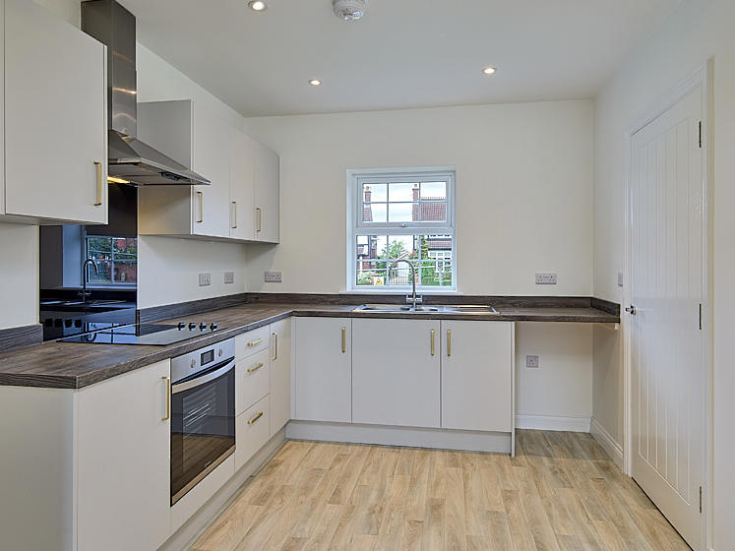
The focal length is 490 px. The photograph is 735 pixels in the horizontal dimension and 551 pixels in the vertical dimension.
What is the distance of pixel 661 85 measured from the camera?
2482mm

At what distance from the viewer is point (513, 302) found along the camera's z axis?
12.5 feet

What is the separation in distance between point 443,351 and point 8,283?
7.88 ft

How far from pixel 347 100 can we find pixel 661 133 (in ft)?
7.03

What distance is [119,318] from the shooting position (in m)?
2.56

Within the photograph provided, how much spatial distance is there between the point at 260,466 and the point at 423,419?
1.10 metres

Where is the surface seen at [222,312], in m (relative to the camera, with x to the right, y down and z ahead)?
(-1.00, 0.26, 3.40)

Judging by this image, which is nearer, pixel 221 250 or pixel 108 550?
pixel 108 550

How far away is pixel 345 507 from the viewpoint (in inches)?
98.9

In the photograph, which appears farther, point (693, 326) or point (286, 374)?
point (286, 374)

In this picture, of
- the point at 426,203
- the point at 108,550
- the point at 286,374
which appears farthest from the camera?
the point at 426,203

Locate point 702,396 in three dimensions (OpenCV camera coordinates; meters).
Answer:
(1.39, 0.50, 2.06)

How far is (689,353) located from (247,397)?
86.3 inches

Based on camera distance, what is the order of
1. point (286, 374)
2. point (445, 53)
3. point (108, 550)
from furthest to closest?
point (286, 374), point (445, 53), point (108, 550)

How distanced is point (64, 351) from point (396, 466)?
1.98 m

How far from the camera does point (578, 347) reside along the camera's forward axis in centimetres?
374

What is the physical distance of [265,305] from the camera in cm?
396

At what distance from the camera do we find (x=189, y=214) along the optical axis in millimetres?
2741

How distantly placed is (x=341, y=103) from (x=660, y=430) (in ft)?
9.79

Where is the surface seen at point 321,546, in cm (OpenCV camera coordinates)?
(-20, 119, 215)

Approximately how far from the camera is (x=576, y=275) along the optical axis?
373 cm

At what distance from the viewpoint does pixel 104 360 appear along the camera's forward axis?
173 cm

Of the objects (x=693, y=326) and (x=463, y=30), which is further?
(x=463, y=30)
